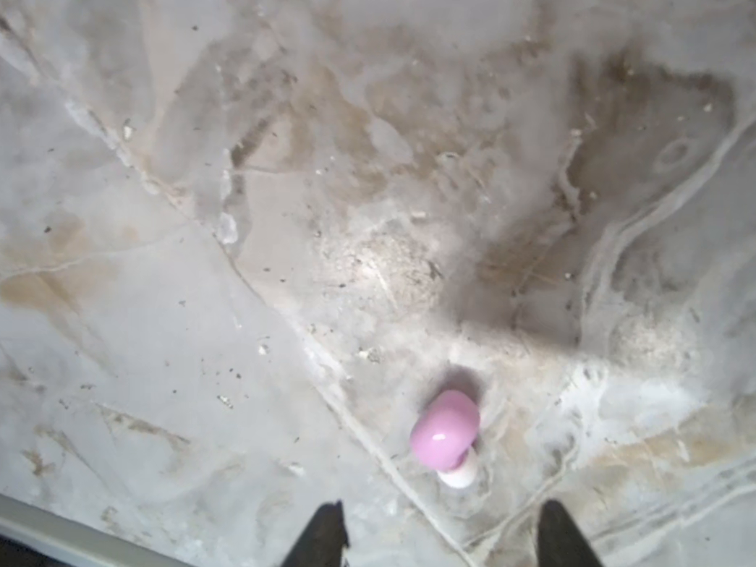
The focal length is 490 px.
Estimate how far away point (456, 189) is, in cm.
11.8
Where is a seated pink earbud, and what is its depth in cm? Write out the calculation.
Location: (445, 432)
Edges: (429, 467), (478, 412)
Size in pixels = √((478 - 429)² + (467 - 412)²) = 74 px
Actual size ≈ 1.9 cm
Distance from the camera = focal length · actual size / size in pixels = 490 · 1.9 / 74 = 12.6 cm
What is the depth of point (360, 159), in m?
0.121
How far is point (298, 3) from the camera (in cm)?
11.2
